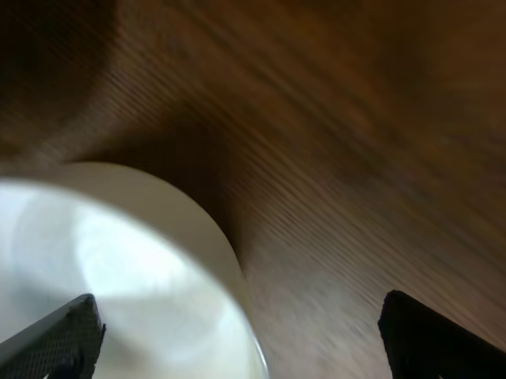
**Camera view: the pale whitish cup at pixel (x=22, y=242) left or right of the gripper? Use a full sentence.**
Relative to the gripper, the pale whitish cup at pixel (x=22, y=242) is on the left.

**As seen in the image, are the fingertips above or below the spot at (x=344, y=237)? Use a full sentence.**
In the image, the fingertips are below the spot at (x=344, y=237).

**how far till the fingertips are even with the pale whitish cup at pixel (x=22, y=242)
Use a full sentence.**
Along the tool axis, the pale whitish cup at pixel (x=22, y=242) sits beyond the tool tip by 3.8 centimetres.

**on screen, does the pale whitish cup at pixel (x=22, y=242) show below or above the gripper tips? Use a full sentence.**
The pale whitish cup at pixel (x=22, y=242) appears above the gripper tips in the image.

